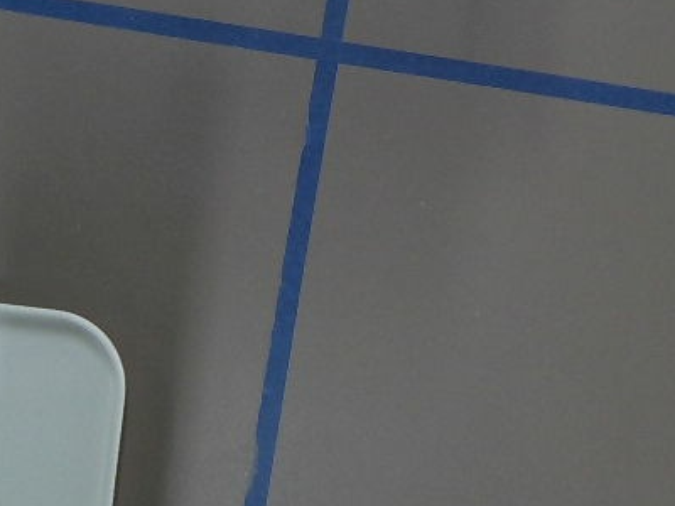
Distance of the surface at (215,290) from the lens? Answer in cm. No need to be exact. 36 cm
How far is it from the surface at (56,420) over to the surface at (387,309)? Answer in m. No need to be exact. 0.16 m
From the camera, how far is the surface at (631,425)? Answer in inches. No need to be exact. 15 in
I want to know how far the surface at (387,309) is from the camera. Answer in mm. 368 mm
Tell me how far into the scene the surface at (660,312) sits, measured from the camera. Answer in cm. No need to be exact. 38 cm
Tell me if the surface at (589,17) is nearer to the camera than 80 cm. yep
